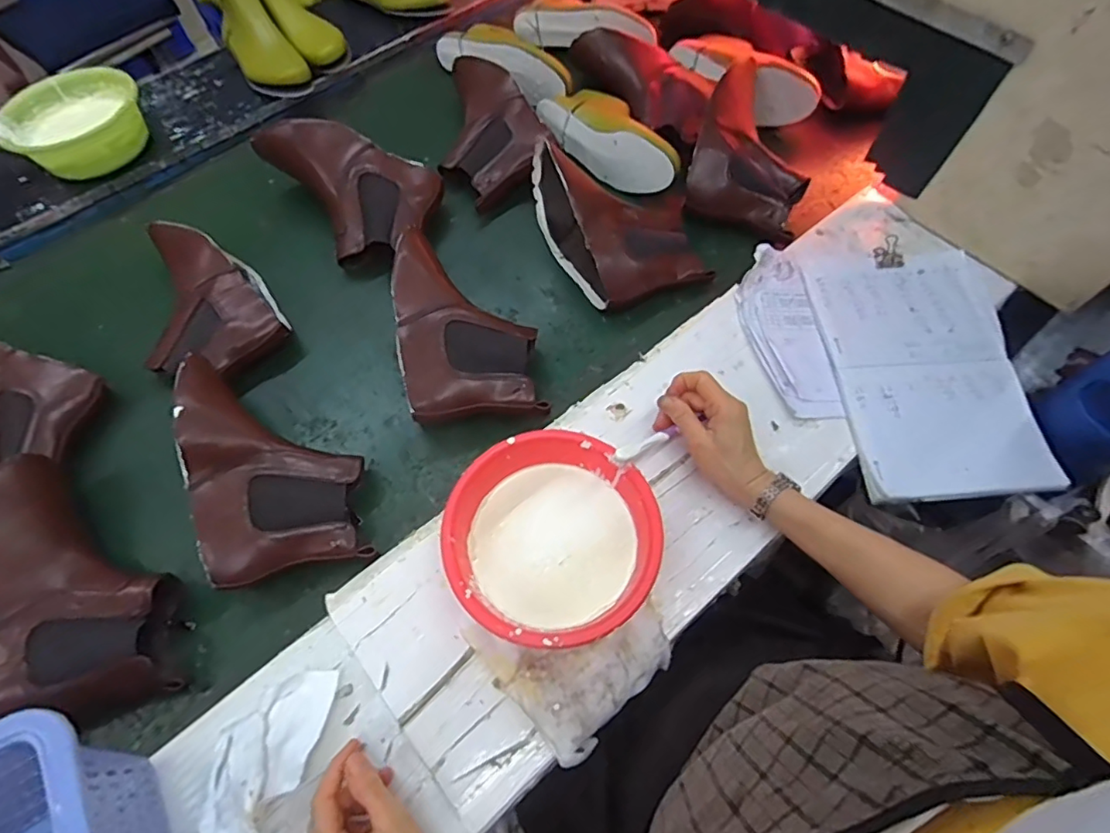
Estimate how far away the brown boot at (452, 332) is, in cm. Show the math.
Endpoints: (422, 231), (422, 424)
Real size ≈ 23.0 cm
Apparent size = 424 − 231 = 193 px
Focal length ≈ 560 px
Distance = focal length × real size / apparent size = 560 × 23.0 / 193 = 66.7 cm
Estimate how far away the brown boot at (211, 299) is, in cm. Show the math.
Endpoints: (171, 222), (171, 376)
Real size ≈ 19.5 cm
Apparent size = 376 − 222 = 154 px
Distance = focal length × real size / apparent size = 560 × 19.5 / 154 = 70.9 cm
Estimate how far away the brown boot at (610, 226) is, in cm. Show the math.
Endpoints: (548, 138), (618, 309)
Real size ≈ 24.8 cm
Apparent size = √((618 − 548)² + (309 − 138)²) = 185 px
Distance = focal length × real size / apparent size = 560 × 24.8 / 185 = 75.1 cm
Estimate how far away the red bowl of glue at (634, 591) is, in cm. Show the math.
Endpoints: (440, 536), (665, 536)
Real size ≈ 21.2 cm
Apparent size = 665 − 440 = 225 px
Distance = focal length × real size / apparent size = 560 × 21.2 / 225 = 52.8 cm
